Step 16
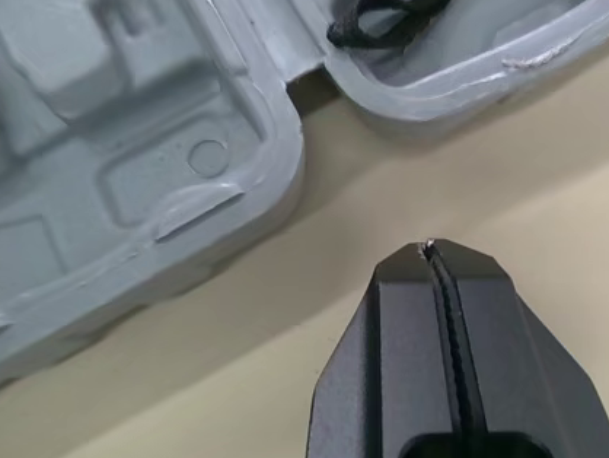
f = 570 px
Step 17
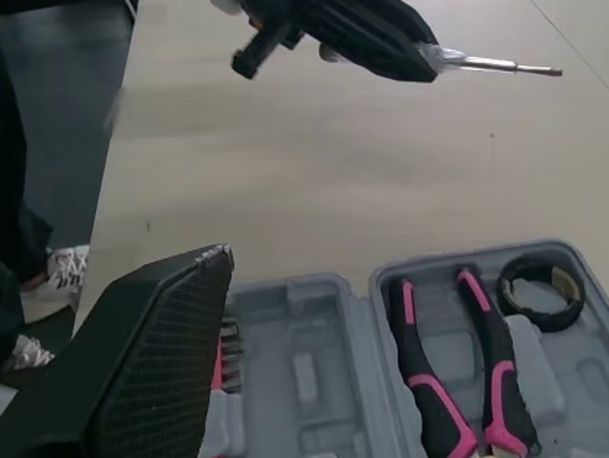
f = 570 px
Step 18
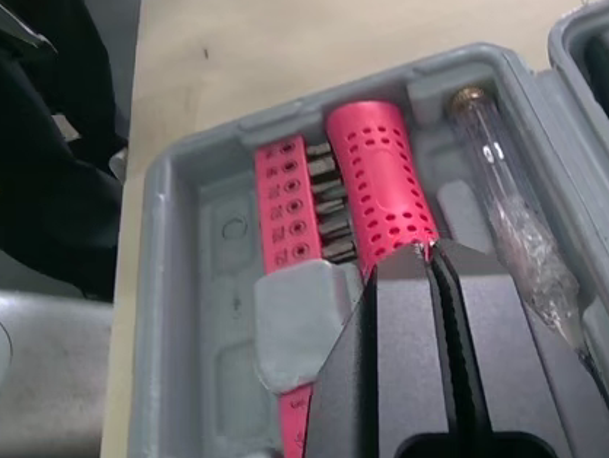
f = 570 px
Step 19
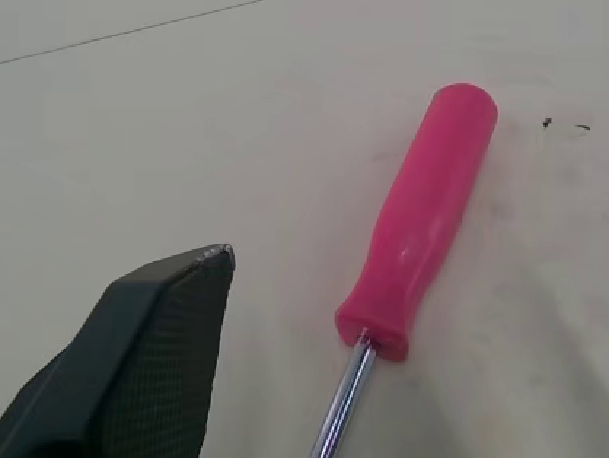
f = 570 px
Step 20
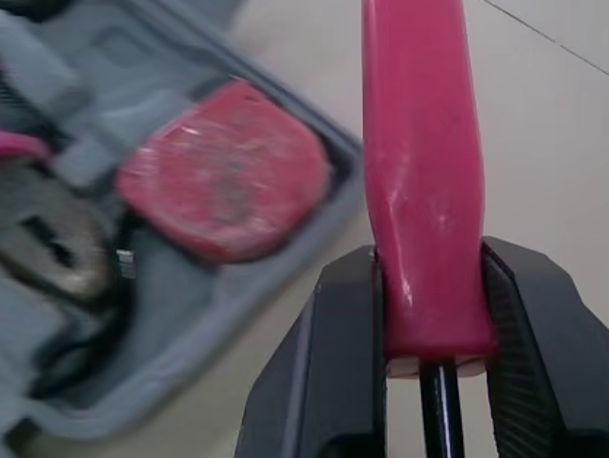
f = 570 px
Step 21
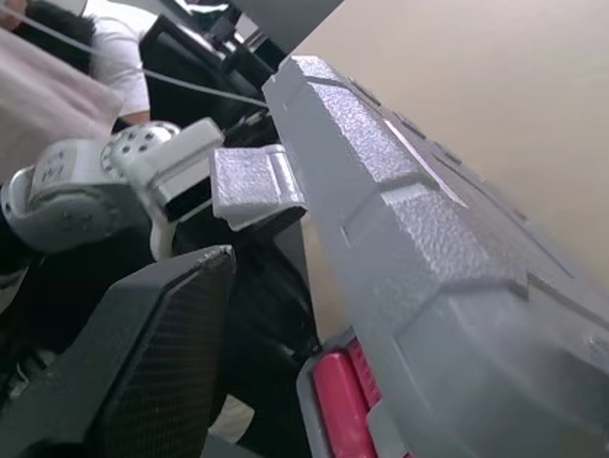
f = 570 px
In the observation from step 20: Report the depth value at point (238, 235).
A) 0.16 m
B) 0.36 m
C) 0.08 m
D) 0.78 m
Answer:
A) 0.16 m
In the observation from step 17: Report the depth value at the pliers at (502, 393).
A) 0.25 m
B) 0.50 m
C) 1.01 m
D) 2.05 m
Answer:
A) 0.25 m
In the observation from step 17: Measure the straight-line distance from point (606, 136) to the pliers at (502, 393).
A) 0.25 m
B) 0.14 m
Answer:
A) 0.25 m
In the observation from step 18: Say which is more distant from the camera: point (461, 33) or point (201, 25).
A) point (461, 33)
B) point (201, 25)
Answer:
B) point (201, 25)
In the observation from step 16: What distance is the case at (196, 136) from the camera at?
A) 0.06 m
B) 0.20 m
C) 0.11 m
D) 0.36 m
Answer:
C) 0.11 m
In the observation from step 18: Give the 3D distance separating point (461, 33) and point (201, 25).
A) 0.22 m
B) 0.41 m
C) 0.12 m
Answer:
C) 0.12 m
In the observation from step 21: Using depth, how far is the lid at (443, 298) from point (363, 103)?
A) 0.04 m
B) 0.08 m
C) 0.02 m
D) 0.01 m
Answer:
B) 0.08 m
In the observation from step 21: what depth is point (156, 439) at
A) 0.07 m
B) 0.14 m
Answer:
A) 0.07 m
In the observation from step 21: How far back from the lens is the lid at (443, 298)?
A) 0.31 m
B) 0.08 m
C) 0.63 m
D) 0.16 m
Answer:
B) 0.08 m
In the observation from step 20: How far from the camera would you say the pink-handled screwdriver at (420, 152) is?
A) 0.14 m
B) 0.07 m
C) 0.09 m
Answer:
C) 0.09 m
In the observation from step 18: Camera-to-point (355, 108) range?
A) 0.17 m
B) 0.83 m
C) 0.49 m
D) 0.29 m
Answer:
A) 0.17 m
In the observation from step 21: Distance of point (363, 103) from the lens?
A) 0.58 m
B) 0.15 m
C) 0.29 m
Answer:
B) 0.15 m
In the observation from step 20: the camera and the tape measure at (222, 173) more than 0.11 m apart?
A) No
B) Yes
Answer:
B) Yes
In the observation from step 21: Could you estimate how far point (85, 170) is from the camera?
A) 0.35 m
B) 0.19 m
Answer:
A) 0.35 m
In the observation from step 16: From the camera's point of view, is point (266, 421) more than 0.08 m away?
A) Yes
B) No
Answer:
A) Yes
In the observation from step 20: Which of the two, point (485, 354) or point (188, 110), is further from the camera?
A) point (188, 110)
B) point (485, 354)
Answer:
A) point (188, 110)
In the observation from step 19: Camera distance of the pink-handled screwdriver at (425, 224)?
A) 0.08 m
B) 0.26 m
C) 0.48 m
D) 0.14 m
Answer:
D) 0.14 m
